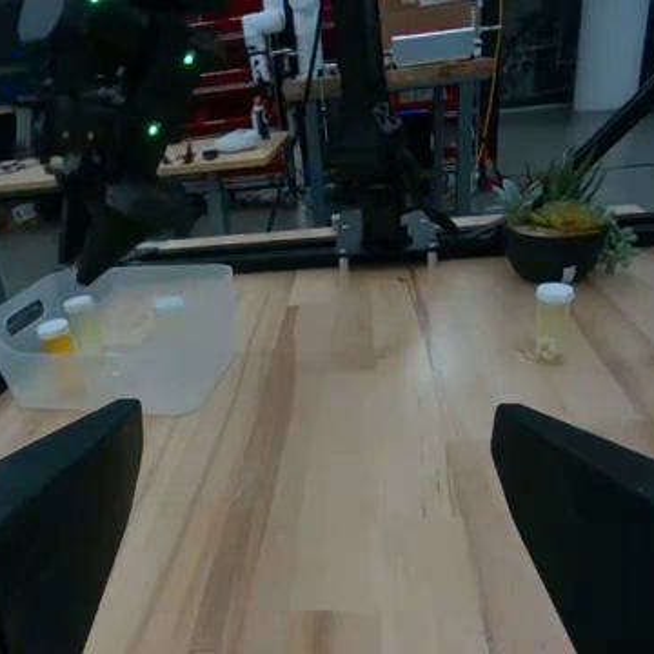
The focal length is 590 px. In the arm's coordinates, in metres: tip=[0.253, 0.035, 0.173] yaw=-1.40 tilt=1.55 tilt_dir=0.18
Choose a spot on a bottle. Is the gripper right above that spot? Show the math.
Bottle: at (553, 293)
Going straight down, the gripper lands: below the picture
Gap right in the picture: about 0.191 m
Gap up in the picture: about 0.343 m
Picture right, in the arm's axes = (cos(yaw), sin(yaw)) = (cos(-1.40), sin(-1.40)) = (0.170, -0.985)
Picture up, in the arm's axes = (-sin(yaw), cos(yaw)) = (0.985, 0.170)
Move = gap right * picture right + gap up * picture up = 0.191 * (0.170, -0.985) + 0.343 * (0.985, 0.170) = (0.370, -0.130) m
New position = tip + move = (0.253, 0.035) + (0.370, -0.130) = (0.623, -0.095) m
Length of the move = sqrt(0.370^2 + (-0.130)^2) = 0.392 m
Lined up (within 0.02 m)? 0.392 >= 0.02, so no
